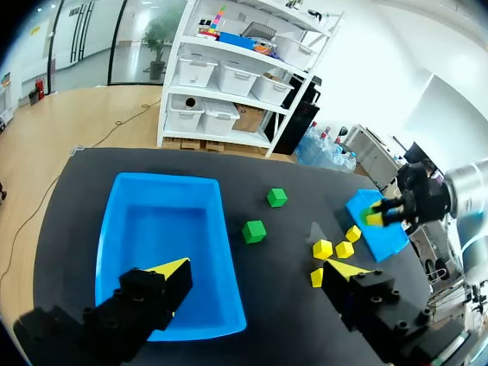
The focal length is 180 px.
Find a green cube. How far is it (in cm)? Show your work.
Location: (254, 232)
Edges: (250, 220), (257, 242)
Apparent span = sqrt((257 - 250)**2 + (242 - 220)**2) = 23 px
True span ~ 4.1 cm
Depth = focal length * true span / apparent span = 180 * 4.1 / 23 = 32.1 cm
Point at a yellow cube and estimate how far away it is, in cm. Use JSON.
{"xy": [323, 247], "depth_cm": 34.5}
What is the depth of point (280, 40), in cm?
114.2
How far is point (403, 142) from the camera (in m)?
2.695
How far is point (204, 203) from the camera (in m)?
0.319
